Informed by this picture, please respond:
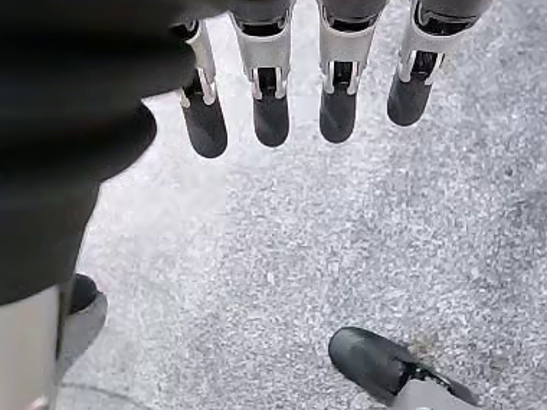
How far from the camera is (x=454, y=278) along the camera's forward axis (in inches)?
24.29

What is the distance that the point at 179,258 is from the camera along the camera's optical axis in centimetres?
73.1

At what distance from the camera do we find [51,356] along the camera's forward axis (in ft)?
0.276

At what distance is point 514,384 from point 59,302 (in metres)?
0.626

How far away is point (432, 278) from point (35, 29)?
638 mm

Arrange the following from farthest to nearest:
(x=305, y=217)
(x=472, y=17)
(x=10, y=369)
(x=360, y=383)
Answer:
(x=305, y=217) > (x=360, y=383) > (x=472, y=17) > (x=10, y=369)

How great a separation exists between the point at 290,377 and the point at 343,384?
0.244ft

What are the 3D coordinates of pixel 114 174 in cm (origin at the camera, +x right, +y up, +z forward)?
(-2.2, 0.4, 6.4)

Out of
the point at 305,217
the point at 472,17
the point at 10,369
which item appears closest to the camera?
the point at 10,369

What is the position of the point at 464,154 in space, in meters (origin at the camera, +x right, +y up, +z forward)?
(0.288, 0.075, 0.680)

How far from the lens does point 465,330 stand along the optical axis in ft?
1.935

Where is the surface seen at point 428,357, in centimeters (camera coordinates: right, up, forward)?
(20.7, -20.5, 58.8)

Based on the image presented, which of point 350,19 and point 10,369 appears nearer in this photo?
point 10,369

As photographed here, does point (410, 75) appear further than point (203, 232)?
No

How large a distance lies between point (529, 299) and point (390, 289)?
0.180m

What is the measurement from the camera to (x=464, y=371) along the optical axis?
0.572m

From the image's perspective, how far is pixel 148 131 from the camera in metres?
0.067

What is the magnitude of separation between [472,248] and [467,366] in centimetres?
16.1

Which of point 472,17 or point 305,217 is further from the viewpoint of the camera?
point 305,217

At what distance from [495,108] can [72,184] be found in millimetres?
753

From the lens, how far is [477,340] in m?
0.582

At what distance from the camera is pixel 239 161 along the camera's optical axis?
0.769 m

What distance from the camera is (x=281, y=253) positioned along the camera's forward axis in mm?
689
